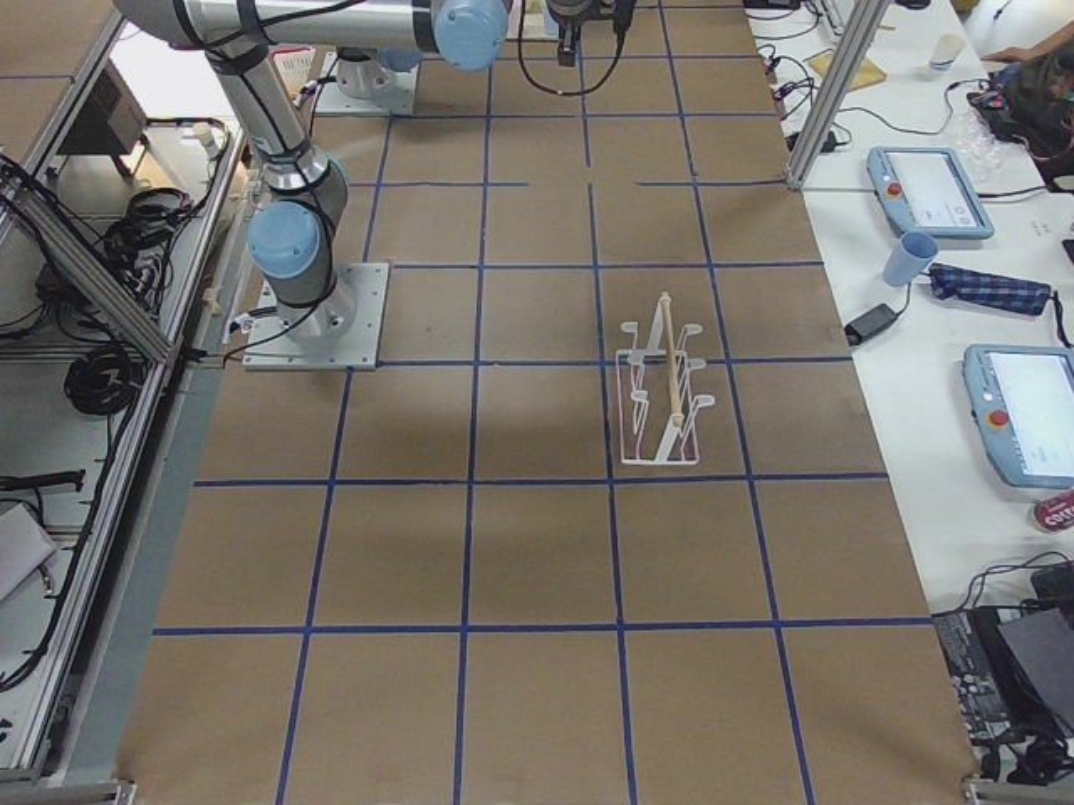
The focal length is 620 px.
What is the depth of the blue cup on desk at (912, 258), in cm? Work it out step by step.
Opposite edges: (898, 285), (925, 231)
True span ≈ 12.2 cm
Span in the image = √((925 − 898)² + (285 − 231)²) = 60 px
Distance = focal length × true span ÷ span in the image = 620 × 12.2 ÷ 60 = 126.1 cm
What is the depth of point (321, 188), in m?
1.086
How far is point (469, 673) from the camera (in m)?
0.915
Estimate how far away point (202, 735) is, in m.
0.873
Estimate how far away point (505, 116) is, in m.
1.545
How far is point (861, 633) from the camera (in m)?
0.935
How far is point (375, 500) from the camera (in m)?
1.048
